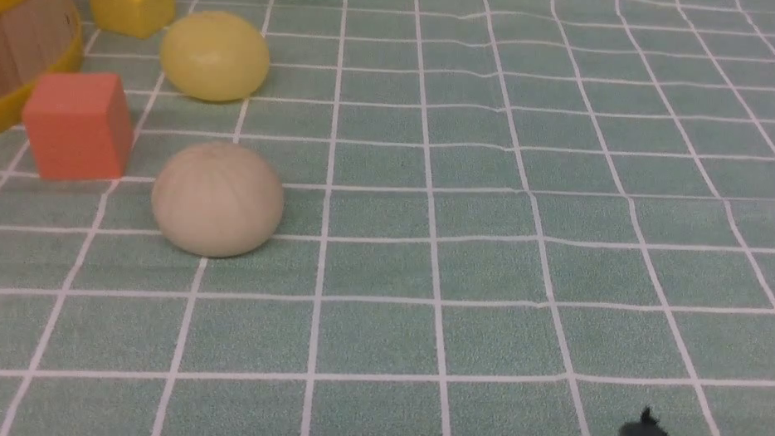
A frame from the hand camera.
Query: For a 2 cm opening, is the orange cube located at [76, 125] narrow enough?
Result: No
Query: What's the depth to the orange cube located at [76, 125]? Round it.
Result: About 33 cm
